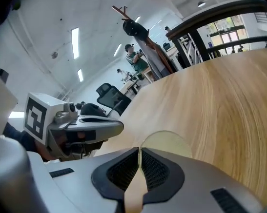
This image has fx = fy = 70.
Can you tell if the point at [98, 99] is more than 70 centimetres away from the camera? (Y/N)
Y
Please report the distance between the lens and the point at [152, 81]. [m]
2.032 metres
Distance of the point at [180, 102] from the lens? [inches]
9.4 inches
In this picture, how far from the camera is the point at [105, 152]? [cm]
38.9 centimetres
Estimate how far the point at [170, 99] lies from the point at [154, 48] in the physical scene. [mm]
733 millimetres
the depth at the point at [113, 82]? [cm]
505.7 centimetres
